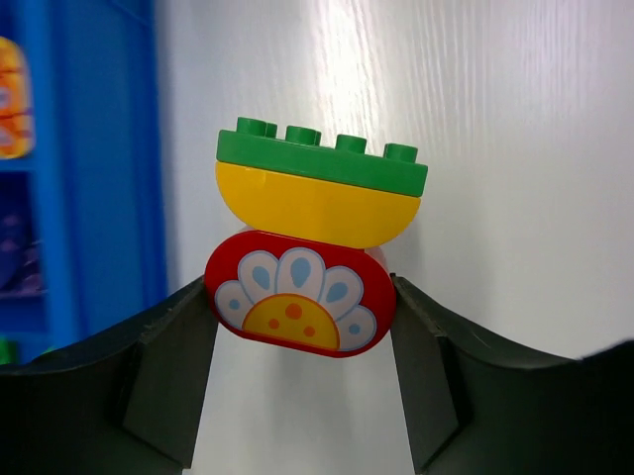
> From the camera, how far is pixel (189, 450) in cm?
11.3 cm
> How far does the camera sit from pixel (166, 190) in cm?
22.9 cm
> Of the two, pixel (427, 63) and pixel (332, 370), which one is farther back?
Pixel (332, 370)
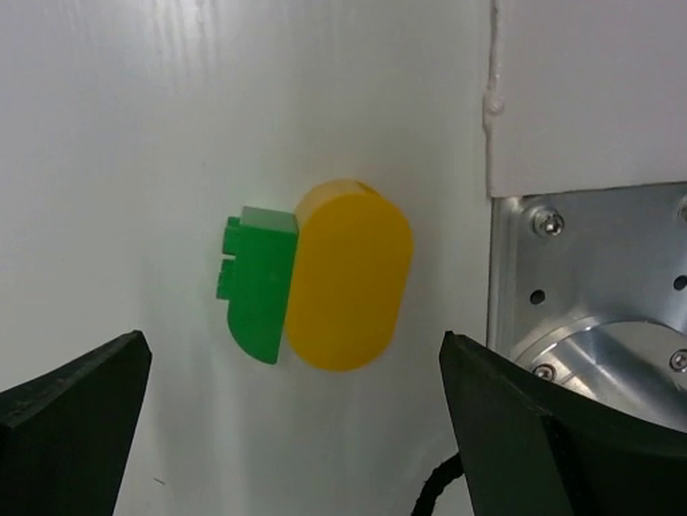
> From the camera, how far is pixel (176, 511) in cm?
22.5 cm
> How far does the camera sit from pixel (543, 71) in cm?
18.7 cm
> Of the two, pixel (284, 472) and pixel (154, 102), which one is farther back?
Pixel (284, 472)
